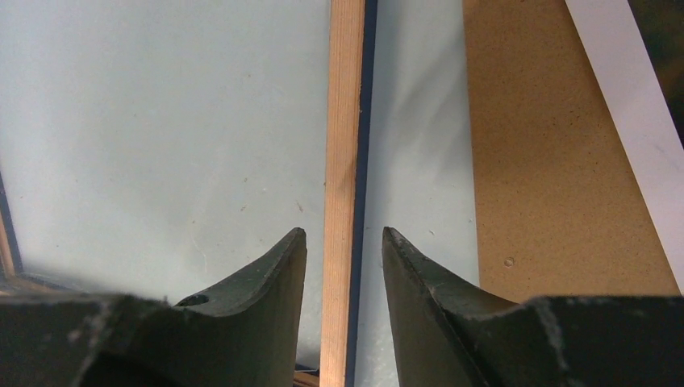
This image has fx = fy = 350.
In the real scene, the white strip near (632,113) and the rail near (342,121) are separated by 113 mm, point to point.
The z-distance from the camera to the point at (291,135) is 181 mm.
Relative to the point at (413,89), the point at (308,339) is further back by 56 mm.
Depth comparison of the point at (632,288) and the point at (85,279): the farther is the point at (85,279).
